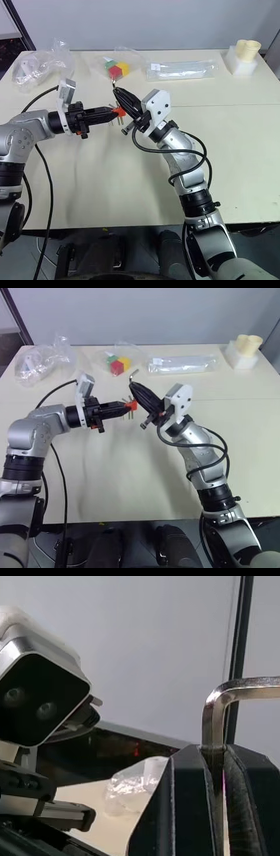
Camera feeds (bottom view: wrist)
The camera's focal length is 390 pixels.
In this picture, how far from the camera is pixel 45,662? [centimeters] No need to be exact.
It's roughly 14 cm from the lens.
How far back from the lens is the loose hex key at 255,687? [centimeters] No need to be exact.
9 cm from the camera.
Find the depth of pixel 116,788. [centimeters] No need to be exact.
Estimated at 63 cm.
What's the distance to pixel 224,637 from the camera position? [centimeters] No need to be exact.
The depth is 97 cm.
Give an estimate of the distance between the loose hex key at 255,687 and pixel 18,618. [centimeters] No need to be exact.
Just about 9 cm.
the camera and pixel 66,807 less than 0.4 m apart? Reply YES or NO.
YES
